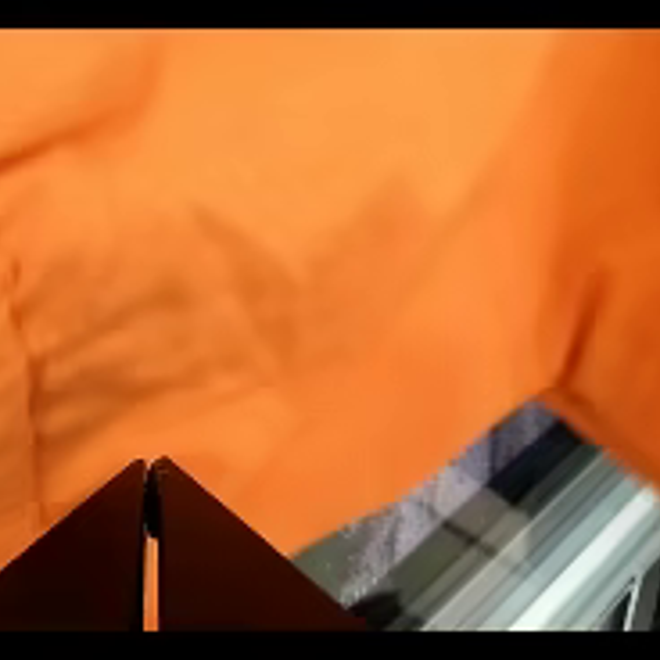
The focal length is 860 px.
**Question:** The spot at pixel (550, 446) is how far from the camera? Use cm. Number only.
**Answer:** 49.4

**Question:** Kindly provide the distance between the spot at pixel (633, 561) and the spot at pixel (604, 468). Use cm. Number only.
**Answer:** 10.2

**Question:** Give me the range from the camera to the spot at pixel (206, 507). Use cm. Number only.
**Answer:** 13.4

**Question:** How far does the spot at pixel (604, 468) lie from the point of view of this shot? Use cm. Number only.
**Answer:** 55.6

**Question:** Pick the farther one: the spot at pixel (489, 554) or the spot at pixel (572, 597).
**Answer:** spot at pixel (572, 597)

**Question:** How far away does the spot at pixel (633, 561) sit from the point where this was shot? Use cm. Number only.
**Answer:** 61.4

